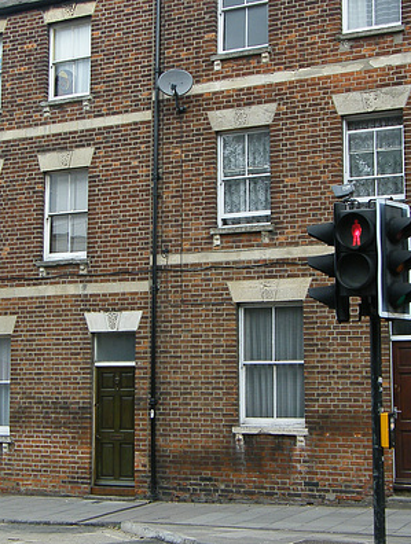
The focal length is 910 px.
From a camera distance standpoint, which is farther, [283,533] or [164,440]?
[164,440]

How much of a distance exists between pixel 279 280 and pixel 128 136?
4.13 meters

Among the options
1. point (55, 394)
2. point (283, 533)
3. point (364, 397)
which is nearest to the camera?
point (283, 533)

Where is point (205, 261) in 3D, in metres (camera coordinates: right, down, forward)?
(0.00, -0.18, 15.73)

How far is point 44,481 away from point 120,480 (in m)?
1.52

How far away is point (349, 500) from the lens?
14206mm

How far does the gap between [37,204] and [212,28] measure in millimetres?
4727

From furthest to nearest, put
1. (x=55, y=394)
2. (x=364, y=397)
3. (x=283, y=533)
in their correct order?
1. (x=55, y=394)
2. (x=364, y=397)
3. (x=283, y=533)

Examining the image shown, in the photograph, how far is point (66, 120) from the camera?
57.4 ft

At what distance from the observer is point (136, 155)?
1665cm

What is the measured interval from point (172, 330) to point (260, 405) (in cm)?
203

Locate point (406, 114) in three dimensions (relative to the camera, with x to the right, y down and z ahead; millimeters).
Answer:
(3194, -2505, 14430)

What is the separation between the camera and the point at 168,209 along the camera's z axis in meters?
16.2

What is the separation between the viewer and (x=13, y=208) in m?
17.8

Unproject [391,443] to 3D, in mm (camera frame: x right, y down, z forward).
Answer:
(2114, 1949, 10370)

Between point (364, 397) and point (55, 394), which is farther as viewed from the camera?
point (55, 394)

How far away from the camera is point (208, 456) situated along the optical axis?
1537 cm

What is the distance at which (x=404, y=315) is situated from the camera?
33.8 ft

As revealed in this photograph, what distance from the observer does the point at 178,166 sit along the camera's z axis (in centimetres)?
1622

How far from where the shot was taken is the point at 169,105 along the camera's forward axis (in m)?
16.4

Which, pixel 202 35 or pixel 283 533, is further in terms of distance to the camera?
pixel 202 35

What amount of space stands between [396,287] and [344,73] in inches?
237

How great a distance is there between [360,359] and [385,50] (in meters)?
5.03
